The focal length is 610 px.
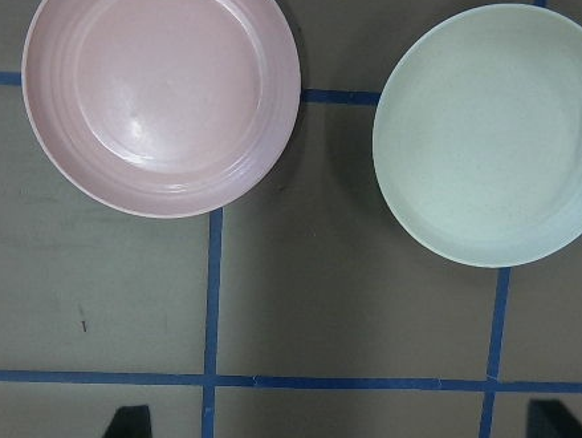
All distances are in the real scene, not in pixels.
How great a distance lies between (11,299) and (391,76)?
1.151 feet

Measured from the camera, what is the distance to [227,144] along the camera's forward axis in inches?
18.93

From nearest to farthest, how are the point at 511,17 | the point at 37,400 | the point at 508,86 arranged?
the point at 511,17 < the point at 508,86 < the point at 37,400

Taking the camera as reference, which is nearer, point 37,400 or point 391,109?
point 391,109

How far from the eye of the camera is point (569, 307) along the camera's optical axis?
0.53m

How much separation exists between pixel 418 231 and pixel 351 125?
0.10 metres

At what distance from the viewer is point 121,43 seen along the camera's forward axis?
459 millimetres

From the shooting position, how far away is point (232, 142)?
480 mm

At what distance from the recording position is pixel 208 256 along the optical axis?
1.652 ft

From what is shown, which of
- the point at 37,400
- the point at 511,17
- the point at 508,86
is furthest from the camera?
the point at 37,400

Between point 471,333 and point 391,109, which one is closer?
point 391,109

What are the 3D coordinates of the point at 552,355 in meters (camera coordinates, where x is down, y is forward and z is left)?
(0.118, 0.541, -0.228)

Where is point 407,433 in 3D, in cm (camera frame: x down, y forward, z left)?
(18.8, 54.9, -10.3)

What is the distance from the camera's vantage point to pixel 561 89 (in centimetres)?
48.2

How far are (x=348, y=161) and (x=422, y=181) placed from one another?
0.06 m

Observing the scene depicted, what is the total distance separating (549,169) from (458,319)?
0.15 m

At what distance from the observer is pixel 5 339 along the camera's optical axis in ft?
1.67

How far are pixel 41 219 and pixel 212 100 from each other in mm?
167

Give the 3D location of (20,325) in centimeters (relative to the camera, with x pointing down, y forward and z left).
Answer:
(8.7, 50.6, 22.2)

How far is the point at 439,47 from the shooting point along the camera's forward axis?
462mm

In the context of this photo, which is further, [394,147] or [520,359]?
[520,359]

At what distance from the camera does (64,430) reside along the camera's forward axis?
0.53 meters

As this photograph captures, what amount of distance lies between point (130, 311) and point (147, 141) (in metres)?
0.14
